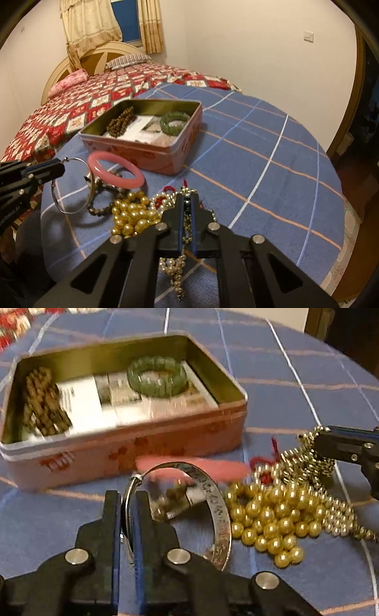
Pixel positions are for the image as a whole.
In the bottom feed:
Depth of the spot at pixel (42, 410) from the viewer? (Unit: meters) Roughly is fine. Depth: 0.23 m.
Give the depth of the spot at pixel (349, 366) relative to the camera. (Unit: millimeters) Depth: 386 mm.
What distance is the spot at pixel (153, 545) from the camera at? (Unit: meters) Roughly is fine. 0.09 m from the camera.
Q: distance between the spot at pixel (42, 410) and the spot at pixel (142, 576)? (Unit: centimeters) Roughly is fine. roughly 21 cm
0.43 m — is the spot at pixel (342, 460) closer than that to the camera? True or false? true
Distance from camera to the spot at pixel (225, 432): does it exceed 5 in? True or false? true
